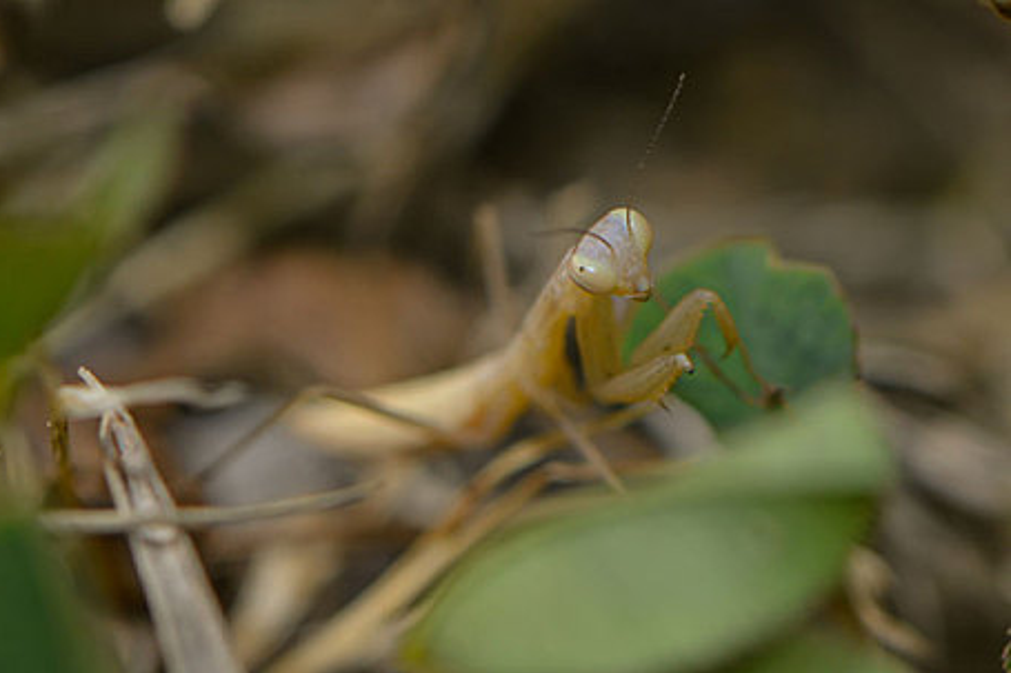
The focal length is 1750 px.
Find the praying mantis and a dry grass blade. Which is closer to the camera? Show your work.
Praying mantis: pixel (541, 358), depth ≈ 13.0 cm
Dry grass blade: pixel (212, 514), depth ≈ 10.5 cm
Comparison: 10.5 < 13.0
Closer: dry grass blade
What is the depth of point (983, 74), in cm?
18.4
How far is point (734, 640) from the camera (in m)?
0.088
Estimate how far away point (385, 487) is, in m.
0.132
